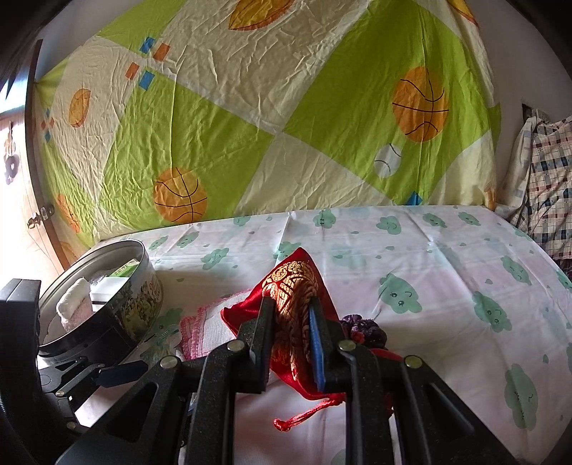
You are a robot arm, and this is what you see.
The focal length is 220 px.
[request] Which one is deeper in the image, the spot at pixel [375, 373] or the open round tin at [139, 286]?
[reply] the open round tin at [139, 286]
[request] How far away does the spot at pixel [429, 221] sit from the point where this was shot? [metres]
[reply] 0.338 m
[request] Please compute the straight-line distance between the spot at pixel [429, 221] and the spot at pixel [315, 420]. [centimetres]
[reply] 36.4 cm
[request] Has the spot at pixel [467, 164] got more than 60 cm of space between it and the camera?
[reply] no
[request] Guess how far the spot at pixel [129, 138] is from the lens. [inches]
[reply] 14.3 in
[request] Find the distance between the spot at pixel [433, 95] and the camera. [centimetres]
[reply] 28.4 cm
